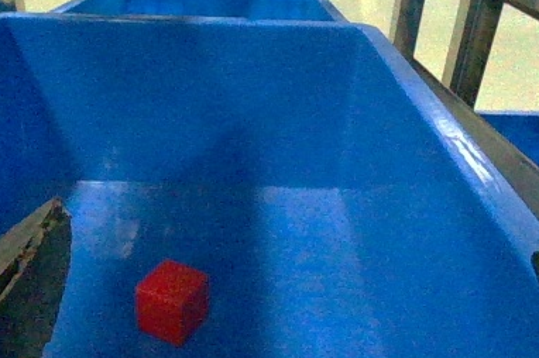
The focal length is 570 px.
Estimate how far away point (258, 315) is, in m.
0.409
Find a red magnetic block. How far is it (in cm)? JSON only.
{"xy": [174, 299], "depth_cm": 36.3}
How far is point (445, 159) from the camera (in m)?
0.281
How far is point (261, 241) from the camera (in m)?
0.490
